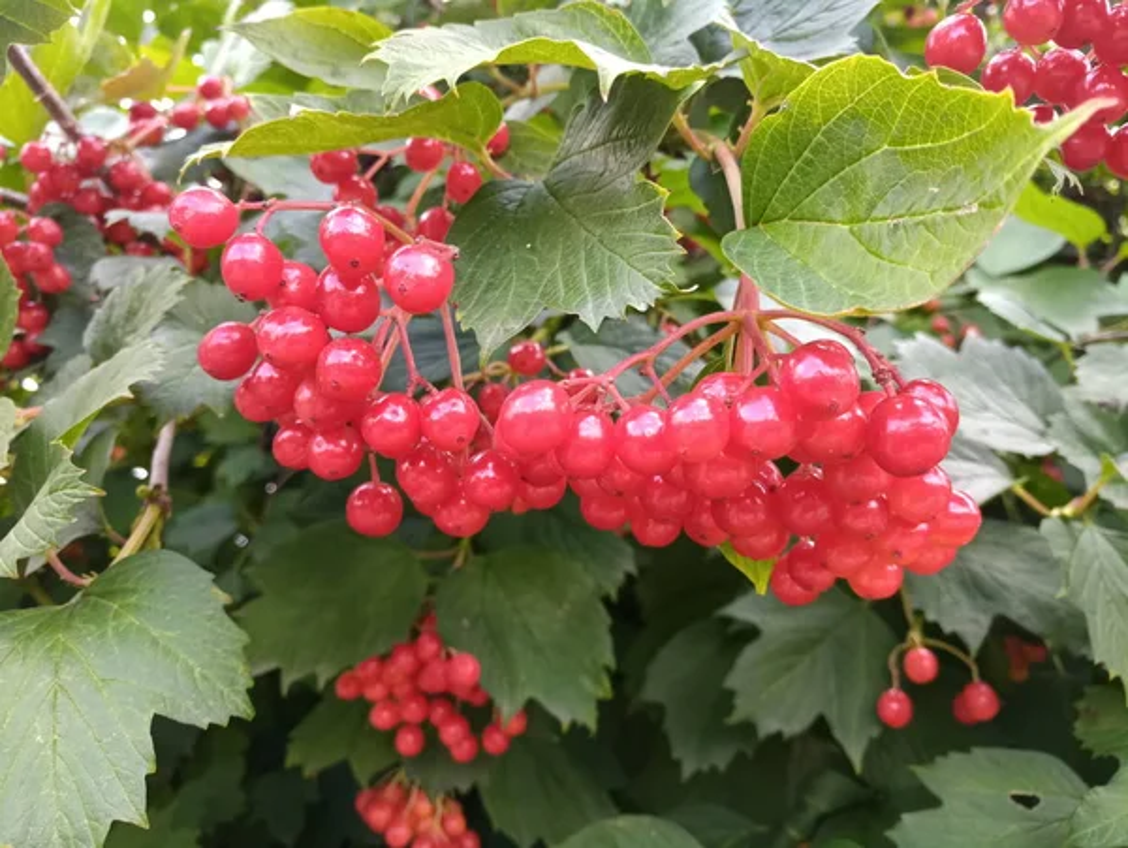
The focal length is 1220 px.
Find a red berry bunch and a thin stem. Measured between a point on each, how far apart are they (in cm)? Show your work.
Red berry bunch: at (429, 698), depth ≈ 30.0 cm
Thin stem: at (44, 91), depth ≈ 28.7 cm
Difference across the image ≈ 17.1 cm
Depth difference = 30.0 − 28.7 = 1.3 cm
Straight-line distance = √(difference across the image² + depth difference²) = √(17.1² + 1.3²) = 17.1 cm
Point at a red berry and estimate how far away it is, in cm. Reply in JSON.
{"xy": [820, 380], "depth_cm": 17.4}
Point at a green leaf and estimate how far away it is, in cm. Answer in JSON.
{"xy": [880, 185], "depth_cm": 17.0}
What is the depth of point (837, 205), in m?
0.175
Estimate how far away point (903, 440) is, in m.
0.174
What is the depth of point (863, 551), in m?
0.195
